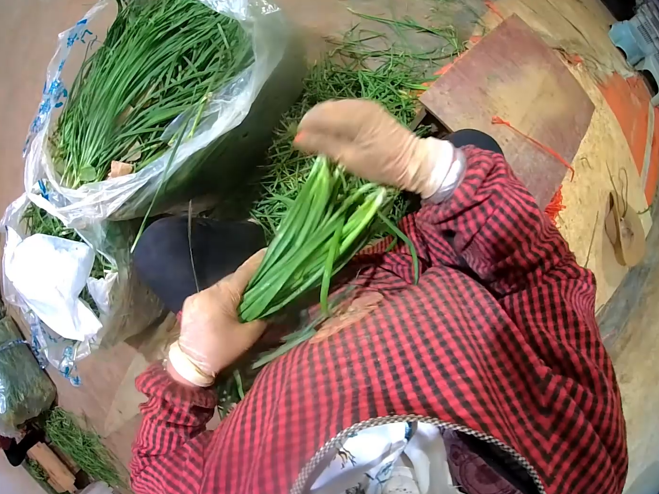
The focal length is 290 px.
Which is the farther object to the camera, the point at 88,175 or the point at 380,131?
the point at 88,175

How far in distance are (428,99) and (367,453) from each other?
0.519m

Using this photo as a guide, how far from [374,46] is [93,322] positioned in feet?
3.343

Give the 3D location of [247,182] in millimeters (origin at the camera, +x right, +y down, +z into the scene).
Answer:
(-189, -153, 650)

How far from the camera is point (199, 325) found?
0.271 meters

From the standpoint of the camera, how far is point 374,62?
0.726m

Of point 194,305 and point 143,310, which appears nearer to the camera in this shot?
point 194,305

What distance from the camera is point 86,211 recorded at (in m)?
0.345

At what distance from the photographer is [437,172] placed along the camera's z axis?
239 millimetres

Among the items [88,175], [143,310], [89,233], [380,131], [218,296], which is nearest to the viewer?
[380,131]

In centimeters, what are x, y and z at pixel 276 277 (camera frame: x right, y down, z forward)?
(-5.3, 3.1, 28.8)

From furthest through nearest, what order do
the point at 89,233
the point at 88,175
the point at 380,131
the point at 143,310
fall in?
the point at 143,310, the point at 89,233, the point at 88,175, the point at 380,131

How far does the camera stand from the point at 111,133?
35.8cm

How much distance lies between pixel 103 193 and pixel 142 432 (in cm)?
35.7

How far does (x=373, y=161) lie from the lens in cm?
24.8

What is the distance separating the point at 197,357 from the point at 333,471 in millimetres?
178

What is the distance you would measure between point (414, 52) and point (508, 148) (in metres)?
0.489

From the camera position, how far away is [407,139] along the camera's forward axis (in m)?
0.246

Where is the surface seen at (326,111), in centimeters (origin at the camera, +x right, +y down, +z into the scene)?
(0.0, -12.3, 24.4)

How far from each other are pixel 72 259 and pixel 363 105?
22.74 inches

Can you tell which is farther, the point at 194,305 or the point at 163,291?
the point at 163,291

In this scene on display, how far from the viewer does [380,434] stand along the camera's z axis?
0.176m

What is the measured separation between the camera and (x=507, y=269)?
0.241m
